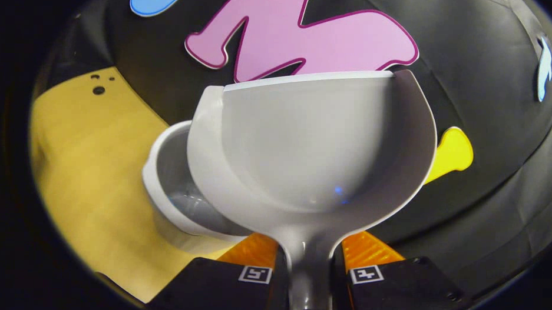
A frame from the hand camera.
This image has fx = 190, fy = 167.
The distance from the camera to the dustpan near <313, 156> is 153 mm.
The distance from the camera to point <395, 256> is 72 mm.
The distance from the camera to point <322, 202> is 148 mm.
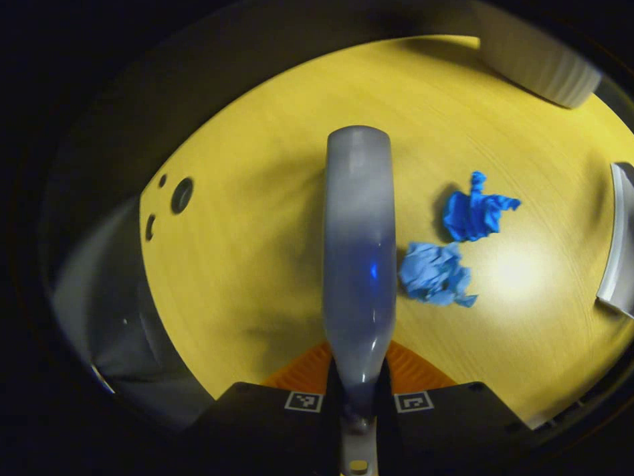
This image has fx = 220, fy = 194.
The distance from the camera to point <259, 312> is 170 mm.
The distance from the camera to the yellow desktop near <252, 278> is 177 mm.
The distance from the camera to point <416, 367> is 84 mm.
